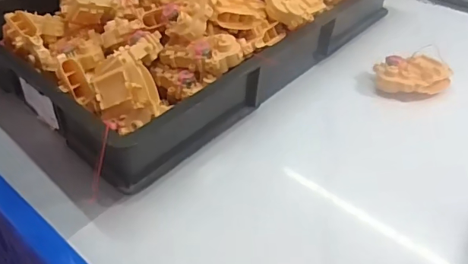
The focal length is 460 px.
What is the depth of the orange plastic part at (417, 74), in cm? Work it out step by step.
Edge pixels: (373, 70), (452, 73)
True span ≈ 11.0 cm
Span in the image = √((452 - 373)² + (73 - 70)²) = 79 px
Depth = focal length × true span / span in the image = 460 × 11.0 / 79 = 64.1 cm
